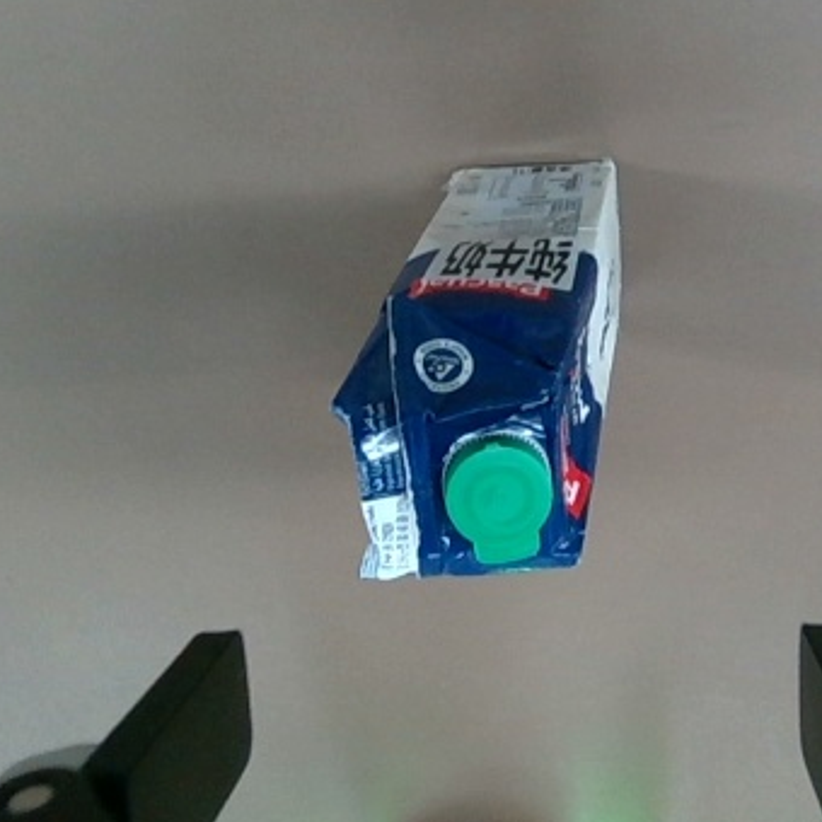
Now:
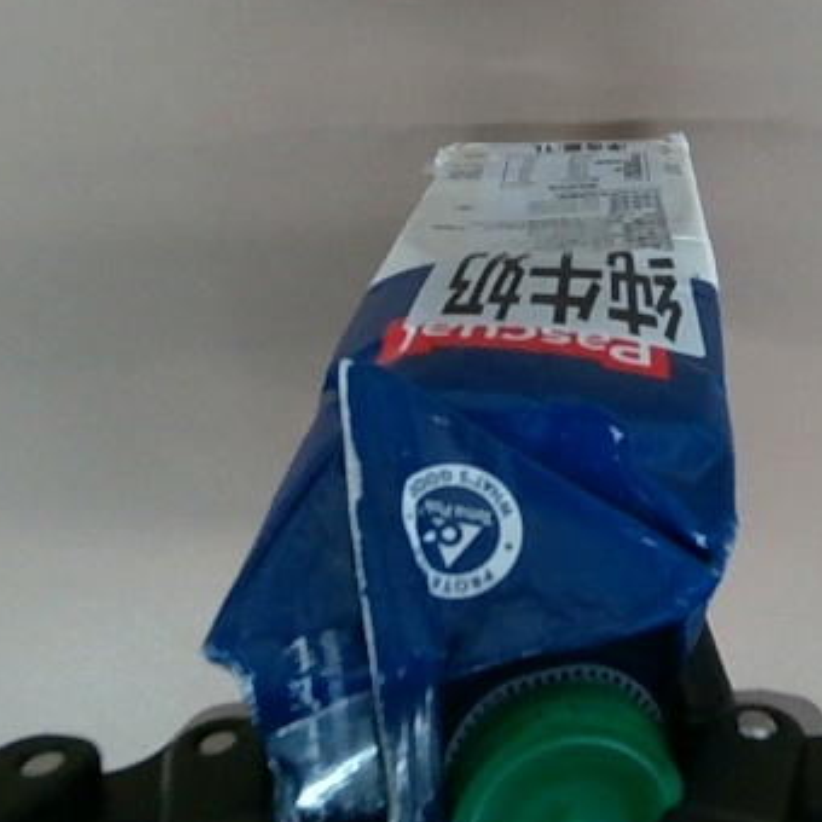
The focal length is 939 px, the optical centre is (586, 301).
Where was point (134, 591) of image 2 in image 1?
[161, 565]
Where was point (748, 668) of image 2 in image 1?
[654, 614]
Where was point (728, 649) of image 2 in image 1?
[638, 598]
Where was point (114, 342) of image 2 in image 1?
[154, 361]
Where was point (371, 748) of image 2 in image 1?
moved
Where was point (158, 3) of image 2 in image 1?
[198, 109]
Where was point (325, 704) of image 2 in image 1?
moved
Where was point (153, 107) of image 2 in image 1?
[192, 184]
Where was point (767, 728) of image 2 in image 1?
on the gripper
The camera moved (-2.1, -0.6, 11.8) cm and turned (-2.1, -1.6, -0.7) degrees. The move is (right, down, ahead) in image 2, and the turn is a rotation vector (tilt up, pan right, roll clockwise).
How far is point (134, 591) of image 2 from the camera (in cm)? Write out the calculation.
In image 1: (161, 565)
Lens distortion: small
With the camera's turn undone = (161, 565) rotated by (2.1, 1.6, 0.7) degrees = (193, 520)
Parallax in y = 520 − 591 = -71 px
Pixels from centre = 520 − 301 = 219 px
Depth = (focal length × move down − pixels from centre × move ahead) ÷ parallax = (939 × (-0.6) − 219 × 11.8) ÷ (-71) = (-563.4 − 2584.2) ÷ (-71) = -3147.6 ÷ (-71) = 44.3 cm
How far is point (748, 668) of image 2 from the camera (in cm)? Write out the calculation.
In image 1: (654, 614)
Lens distortion: small
With the camera's turn undone = (654, 614) rotated by (2.1, 1.6, 0.7) degrees = (676, 578)
Parallax in y = 578 − 668 = -90 px
Pixels from centre = 578 − 301 = 277 px
Depth = (focal length × move down − pixels from centre × move ahead) ÷ parallax = (939 × (-0.6) − 277 × 11.8) ÷ (-90) = (-563.4 − 3268.6) ÷ (-90) = -3832 ÷ (-90) = 42.6 cm
